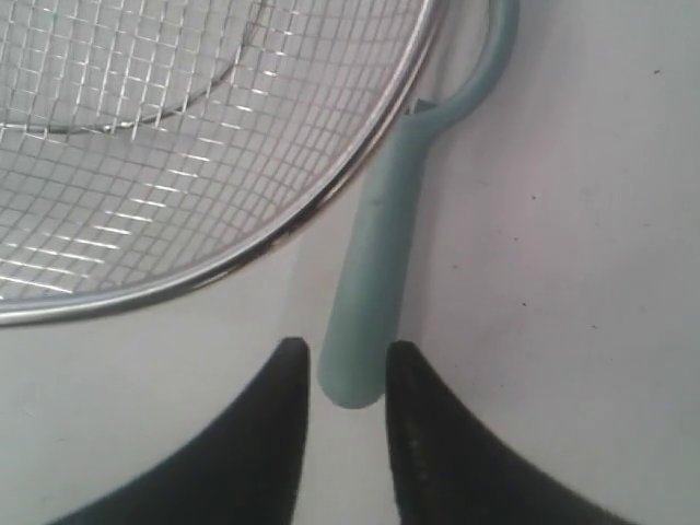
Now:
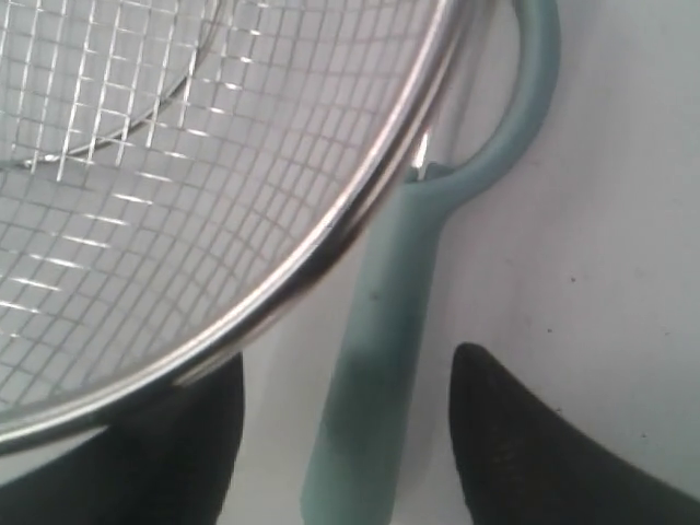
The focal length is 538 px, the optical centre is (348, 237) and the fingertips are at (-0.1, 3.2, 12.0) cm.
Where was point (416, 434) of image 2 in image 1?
[409, 321]
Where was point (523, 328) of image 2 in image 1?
[493, 237]
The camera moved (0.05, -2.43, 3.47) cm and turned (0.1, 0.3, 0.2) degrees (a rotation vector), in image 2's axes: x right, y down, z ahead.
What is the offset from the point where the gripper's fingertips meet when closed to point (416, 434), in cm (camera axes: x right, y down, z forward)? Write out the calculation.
Match in image 1: (409, 321)
Lens distortion: small
With the camera's turn undone = (409, 321) rotated by (-0.1, -0.3, -0.2) degrees = (406, 322)
Disparity in y = 322 − 434 = -112 px
Pixels from centre = 322 − 237 = 85 px
Depth = (focal length × move down − pixels from centre × move ahead) / disparity = (538 × (-2.43) − 85 × 3.47) / (-112) = (-1307.34 − 294.95) / (-112) = -1602.29 / (-112) = 14.3 cm
Right of the camera = (x − centre x) × depth / focal length = (416 − 348) × 14.3 / 538 = 1.8 cm
Down from the camera = (y − centre y) × depth / focal length = (434 − 237) × 14.3 / 538 = 5.2 cm
Offset = (right, down, depth) − fingertips = (1.8, 5.2, 14.3) − (-0.1, 3.2, 12.0) = (1.9, 2.0, 2.3) cm
Between the fingers? no
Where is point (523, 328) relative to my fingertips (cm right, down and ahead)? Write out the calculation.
Match in image 1: (493, 237)
Lens distortion: small
With the camera's turn undone = (493, 237) rotated by (-0.1, -0.3, -0.2) degrees = (490, 237)
Disparity in y = 237 − 328 = -91 px
Pixels from centre = 237 − 237 = 0 px
Depth = (focal length × move down − pixels from centre × move ahead) / disparity = (538 × (-2.43) − 0 × 3.47) / (-91) = (-1307.34 − 0) / (-91) = -1307.34 / (-91) = 14.4 cm
Right of the camera = (x − centre x) × depth / focal length = (523 − 348) × 14.4 / 538 = 4.7 cm
Down from the camera = (y − centre y) × depth / focal length = (328 − 237) × 14.4 / 538 = 2.4 cm
Offset = (right, down, depth) − fingertips = (4.7, 2.4, 14.4) − (-0.1, 3.2, 12.0) = (4.8, -0.8, 2.4) cm
Between the fingers? no
